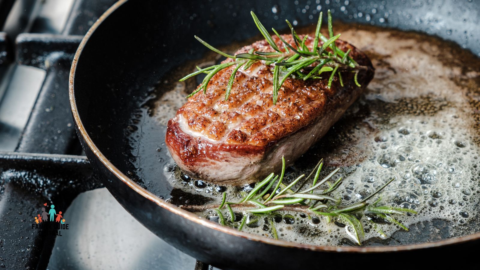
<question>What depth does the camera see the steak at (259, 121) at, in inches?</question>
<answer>Roughly 14.8 in from the viewpoint.</answer>
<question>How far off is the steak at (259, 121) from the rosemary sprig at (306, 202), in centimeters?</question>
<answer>5.3 cm or so.</answer>
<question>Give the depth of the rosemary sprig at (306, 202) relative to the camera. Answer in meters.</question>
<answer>About 0.363 m from the camera.</answer>
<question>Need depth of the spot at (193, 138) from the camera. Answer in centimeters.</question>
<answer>37.6 cm from the camera.</answer>
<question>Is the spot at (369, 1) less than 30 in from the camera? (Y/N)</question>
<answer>Y</answer>
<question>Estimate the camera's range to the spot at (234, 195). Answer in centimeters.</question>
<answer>The depth is 38.4 cm.</answer>
